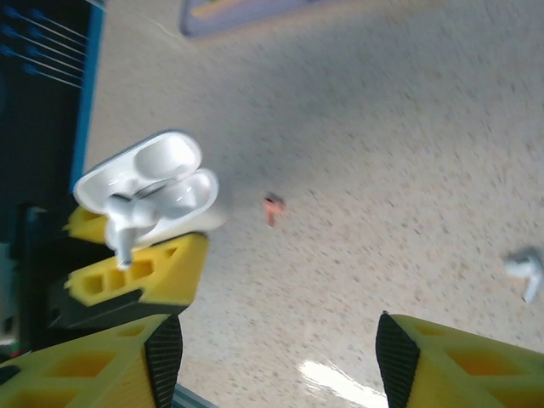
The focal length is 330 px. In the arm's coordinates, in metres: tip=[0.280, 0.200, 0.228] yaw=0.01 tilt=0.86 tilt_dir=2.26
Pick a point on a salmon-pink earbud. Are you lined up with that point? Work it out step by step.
Salmon-pink earbud: pixel (272, 207)
Going straight down, the gripper lands at: (436, 287)
Gap right in the picture: about -0.151 m
Gap up in the picture: about 0.080 m
Picture right, in the arm's axes = (cos(yaw), sin(yaw)) = (cos(0.01), sin(0.01)) = (1.000, 0.010)
Picture up, in the arm's axes = (-sin(yaw), cos(yaw)) = (-0.010, 1.000)
Move = gap right * picture right + gap up * picture up = -0.151 * (1.000, 0.010) + 0.080 * (-0.010, 1.000) = (-0.152, 0.078) m
New position = tip + move = (0.280, 0.200) + (-0.152, 0.078) = (0.128, 0.278) m
Length of the move = sqrt((-0.152)^2 + 0.078^2) = 0.171 m
Lined up (within 0.02 m)? 0.171 >= 0.02, so no
